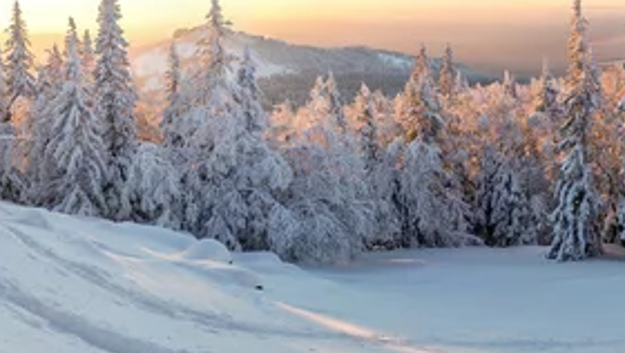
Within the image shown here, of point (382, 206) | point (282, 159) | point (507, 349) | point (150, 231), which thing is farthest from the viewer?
point (382, 206)

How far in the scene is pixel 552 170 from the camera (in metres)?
36.2

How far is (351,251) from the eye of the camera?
2927cm

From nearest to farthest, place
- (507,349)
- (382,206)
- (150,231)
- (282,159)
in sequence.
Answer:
(507,349), (150,231), (282,159), (382,206)

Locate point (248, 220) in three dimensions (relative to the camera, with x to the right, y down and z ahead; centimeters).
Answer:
(-242, 169, 2851)

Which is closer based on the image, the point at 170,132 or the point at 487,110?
the point at 170,132

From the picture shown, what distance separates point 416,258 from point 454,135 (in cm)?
969

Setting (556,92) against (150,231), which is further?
(556,92)

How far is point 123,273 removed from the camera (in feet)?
44.9

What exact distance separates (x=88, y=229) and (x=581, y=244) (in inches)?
820

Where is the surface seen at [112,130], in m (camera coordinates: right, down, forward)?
(-8.53, -2.04, 31.98)

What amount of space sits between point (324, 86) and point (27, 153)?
13.8 metres

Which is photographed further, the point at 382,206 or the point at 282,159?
the point at 382,206

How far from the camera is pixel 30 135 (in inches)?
1308

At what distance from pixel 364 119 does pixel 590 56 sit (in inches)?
535

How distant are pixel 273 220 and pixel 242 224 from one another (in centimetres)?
145

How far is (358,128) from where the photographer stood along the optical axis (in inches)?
1546

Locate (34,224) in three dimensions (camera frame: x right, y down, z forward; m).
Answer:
(-5.75, 0.98, 15.83)

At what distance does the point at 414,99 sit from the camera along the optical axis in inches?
1423

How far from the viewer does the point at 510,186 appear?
122 feet

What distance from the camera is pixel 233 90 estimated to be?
28.2 metres

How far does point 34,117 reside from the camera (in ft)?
111

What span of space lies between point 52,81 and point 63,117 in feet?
23.9
